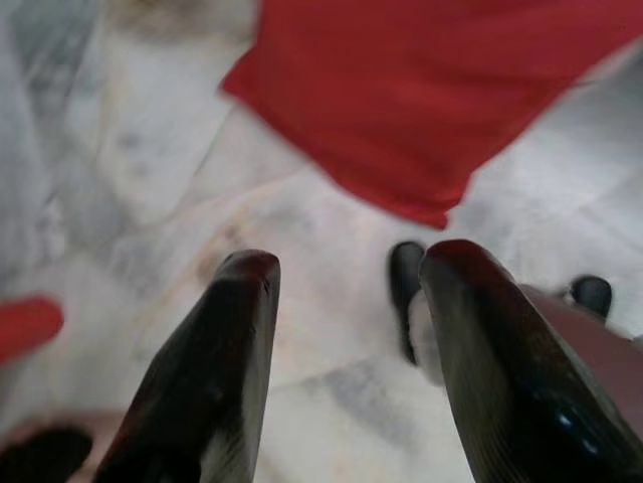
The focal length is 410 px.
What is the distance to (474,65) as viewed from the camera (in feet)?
1.16

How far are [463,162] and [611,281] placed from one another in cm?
34.4

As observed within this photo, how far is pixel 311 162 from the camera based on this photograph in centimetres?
61.9

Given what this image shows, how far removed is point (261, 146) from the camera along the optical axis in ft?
2.06

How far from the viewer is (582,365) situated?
63mm

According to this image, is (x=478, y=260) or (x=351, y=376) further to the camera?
(x=351, y=376)

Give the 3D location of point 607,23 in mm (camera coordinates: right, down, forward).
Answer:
(210, -160, 300)

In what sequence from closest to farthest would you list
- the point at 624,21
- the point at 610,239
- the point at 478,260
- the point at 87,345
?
the point at 478,260, the point at 624,21, the point at 610,239, the point at 87,345

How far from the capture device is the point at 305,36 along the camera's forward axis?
417 millimetres

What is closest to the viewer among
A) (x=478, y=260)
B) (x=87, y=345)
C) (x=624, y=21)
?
(x=478, y=260)

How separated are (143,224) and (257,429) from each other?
0.64m

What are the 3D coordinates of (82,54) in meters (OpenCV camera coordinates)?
(-0.382, -0.295, 0.646)

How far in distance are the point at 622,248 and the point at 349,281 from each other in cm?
41.1

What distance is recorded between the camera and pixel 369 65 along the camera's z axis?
401 millimetres

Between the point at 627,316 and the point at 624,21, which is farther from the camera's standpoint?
the point at 627,316

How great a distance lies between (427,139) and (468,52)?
0.10 meters

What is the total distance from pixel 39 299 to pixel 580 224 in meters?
0.87

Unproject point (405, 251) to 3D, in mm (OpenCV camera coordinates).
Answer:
(123, 16, 613)

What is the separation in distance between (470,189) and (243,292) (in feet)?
1.96

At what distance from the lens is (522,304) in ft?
0.23

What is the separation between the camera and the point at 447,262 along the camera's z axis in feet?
0.30

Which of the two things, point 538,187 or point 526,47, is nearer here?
point 526,47

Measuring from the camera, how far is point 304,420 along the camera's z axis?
651mm
